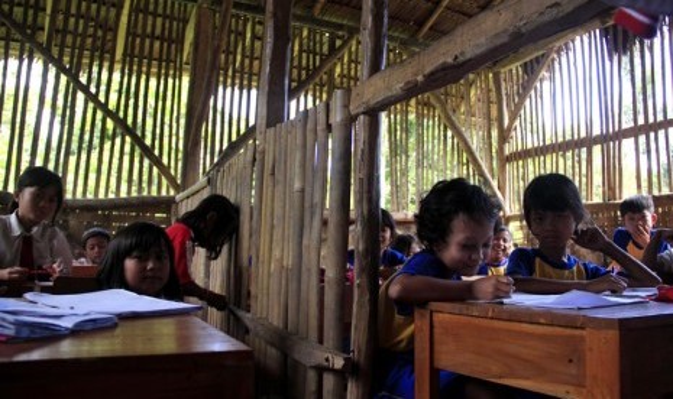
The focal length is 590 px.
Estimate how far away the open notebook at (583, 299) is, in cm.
154.3
